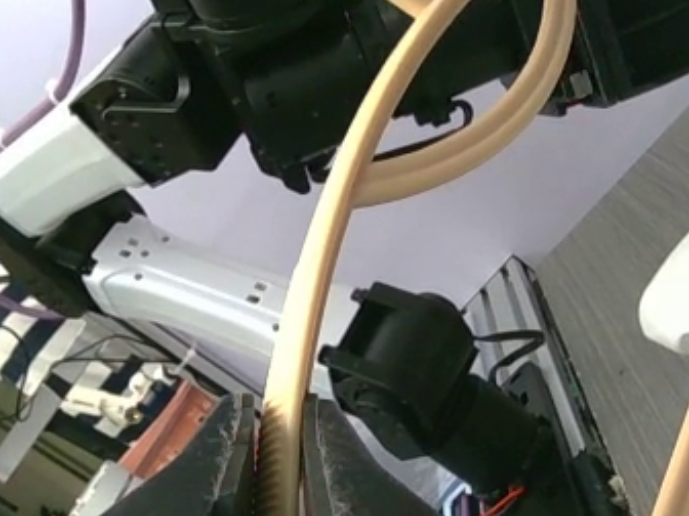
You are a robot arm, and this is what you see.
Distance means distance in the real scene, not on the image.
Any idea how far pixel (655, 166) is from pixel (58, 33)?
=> Approx. 536 mm.
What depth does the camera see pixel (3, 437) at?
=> Approx. 839 mm.
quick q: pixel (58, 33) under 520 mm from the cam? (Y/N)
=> N.
